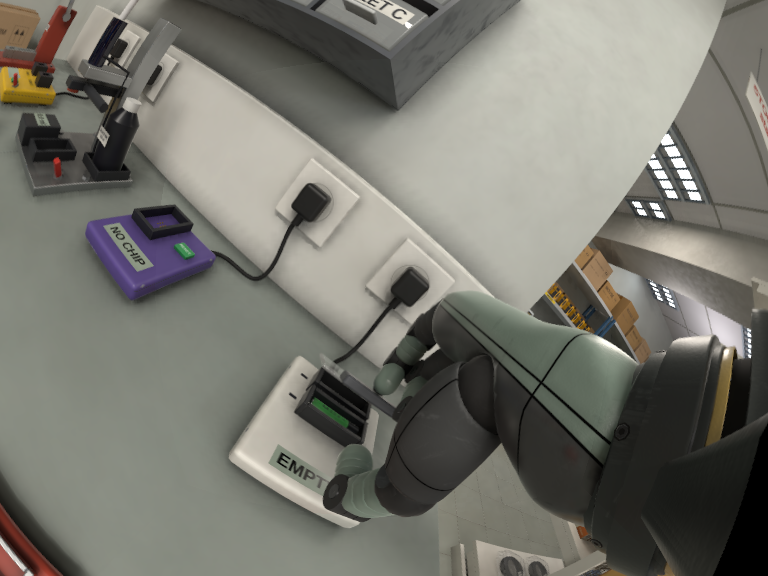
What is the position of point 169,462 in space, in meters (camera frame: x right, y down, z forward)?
(-0.139, 0.113, 0.128)

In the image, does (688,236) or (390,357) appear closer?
(390,357)

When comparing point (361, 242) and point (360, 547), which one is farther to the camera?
point (361, 242)

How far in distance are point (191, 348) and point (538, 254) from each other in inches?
18.37

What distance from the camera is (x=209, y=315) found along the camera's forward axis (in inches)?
10.21

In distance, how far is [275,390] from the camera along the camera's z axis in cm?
22.4

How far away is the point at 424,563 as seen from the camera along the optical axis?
7.13 inches

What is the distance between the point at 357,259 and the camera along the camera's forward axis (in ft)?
1.23

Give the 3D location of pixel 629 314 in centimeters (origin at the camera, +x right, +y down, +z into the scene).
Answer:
(305.9, 33.0, 271.3)

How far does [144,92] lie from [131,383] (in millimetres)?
514

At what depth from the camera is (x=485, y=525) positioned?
1400 millimetres

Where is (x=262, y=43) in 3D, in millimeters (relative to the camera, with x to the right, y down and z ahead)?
(-207, -417, 341)

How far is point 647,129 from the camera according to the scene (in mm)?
316

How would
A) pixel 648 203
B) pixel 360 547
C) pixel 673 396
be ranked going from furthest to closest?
pixel 648 203, pixel 360 547, pixel 673 396

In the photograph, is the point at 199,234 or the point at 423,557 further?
the point at 199,234

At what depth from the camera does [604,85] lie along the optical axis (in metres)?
0.31

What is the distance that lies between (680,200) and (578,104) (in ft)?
7.79

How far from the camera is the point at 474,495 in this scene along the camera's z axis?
1.62 meters

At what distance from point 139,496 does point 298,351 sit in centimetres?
23.9

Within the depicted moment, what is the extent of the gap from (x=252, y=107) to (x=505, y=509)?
2.64 m

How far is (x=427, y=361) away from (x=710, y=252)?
2.61m

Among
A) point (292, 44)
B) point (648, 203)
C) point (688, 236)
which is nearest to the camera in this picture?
point (292, 44)

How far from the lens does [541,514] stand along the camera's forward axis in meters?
1.87
